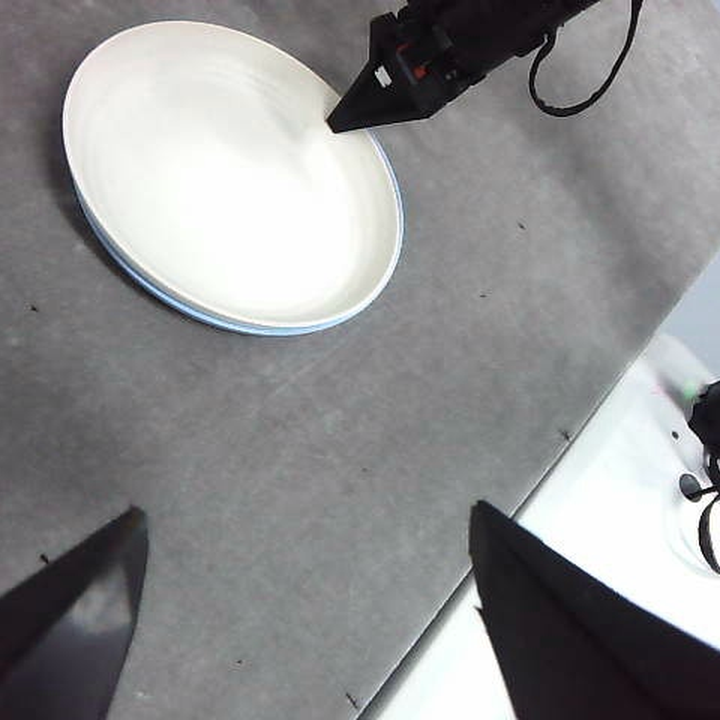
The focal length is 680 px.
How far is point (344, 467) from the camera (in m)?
0.377
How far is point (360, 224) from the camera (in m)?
0.437
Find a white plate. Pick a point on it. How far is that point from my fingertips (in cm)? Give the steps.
Where the fingertips would meet: pixel (316, 524), depth ≈ 12.3 cm
White plate: pixel (255, 218), depth ≈ 41.3 cm
Forward = object depth − fingertip depth = 41.3 − 12.3 = 29.0 cm
Right of the fingertips ≈ -3.5 cm
Down from the fingertips ≈ -11.6 cm
Distance = √(forward² + right² + down²) = √(29.0² + (-3.5)² + (-11.6)²) = 31.4 cm
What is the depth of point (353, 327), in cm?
41.7
